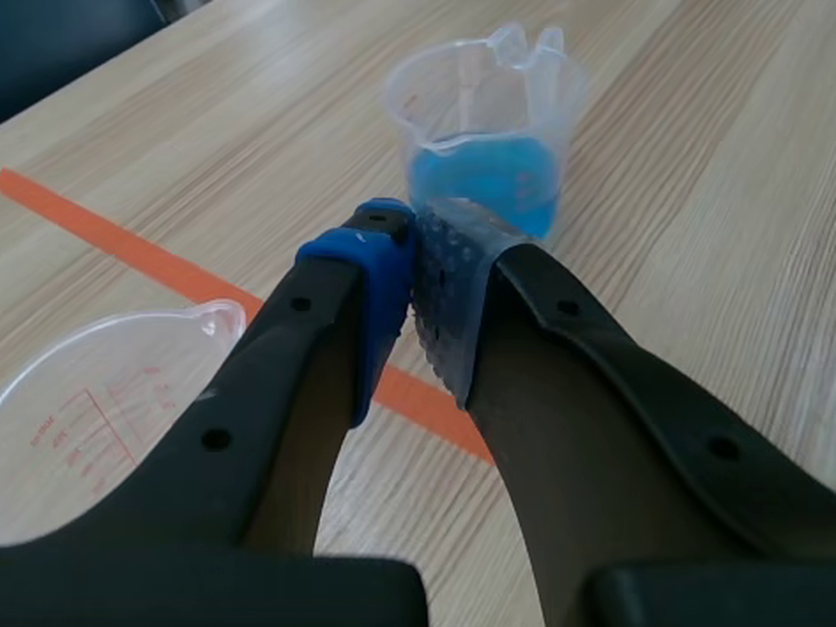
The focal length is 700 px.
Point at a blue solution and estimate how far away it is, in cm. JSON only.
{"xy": [508, 177], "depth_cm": 31.0}
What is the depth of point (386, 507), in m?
0.266
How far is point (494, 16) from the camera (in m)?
0.569
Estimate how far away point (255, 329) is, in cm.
8.0
